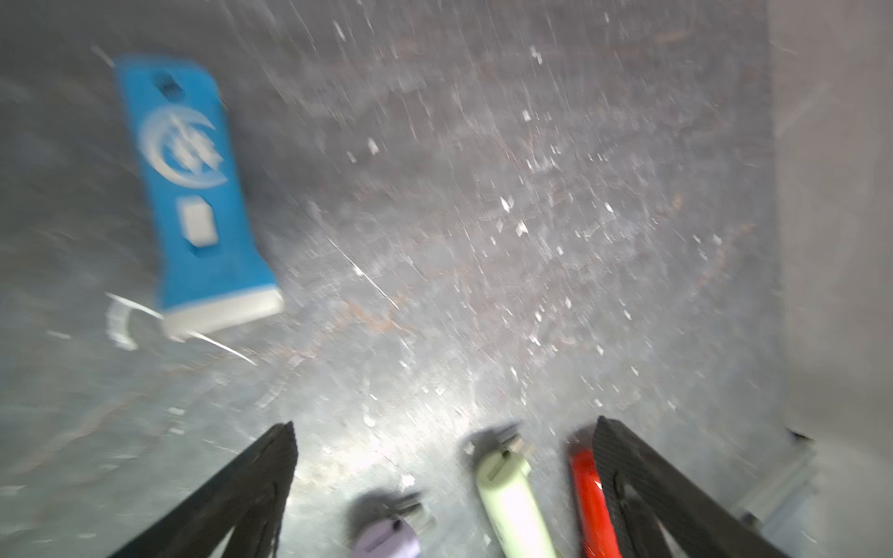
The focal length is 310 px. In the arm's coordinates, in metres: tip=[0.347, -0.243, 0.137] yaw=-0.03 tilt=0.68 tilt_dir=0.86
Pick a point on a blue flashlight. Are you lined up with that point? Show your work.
Blue flashlight: pixel (193, 193)
Where the gripper would land if lowered straight down: (361, 357)
Offset right in the image ≈ -0.082 m
Offset up in the image ≈ 0.083 m
Image right, in the arm's axes = (cos(yaw), sin(yaw)) = (cos(-0.03), sin(-0.03)) = (1.000, -0.030)
Image up, in the arm's axes = (-sin(yaw), cos(yaw)) = (0.030, 1.000)
Move = offset right × image right + offset up × image up = -0.082 × (1.000, -0.030) + 0.083 × (0.030, 1.000) = (-0.080, 0.085) m
Goal = tip + move = (0.347, -0.243) + (-0.080, 0.085) = (0.267, -0.158) m
Distance to move = √((-0.080)² + 0.085²) = 0.117 m
Lined up (within 0.02 m)? 0.117 ≥ 0.02, so no
